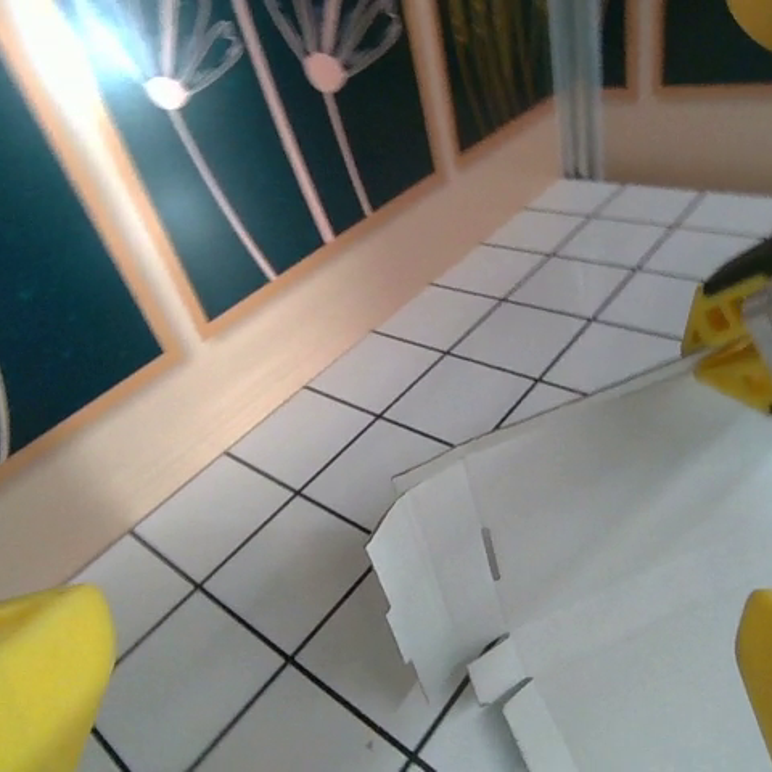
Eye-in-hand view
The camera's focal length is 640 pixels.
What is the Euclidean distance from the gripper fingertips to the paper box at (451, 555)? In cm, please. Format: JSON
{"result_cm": 21.3}
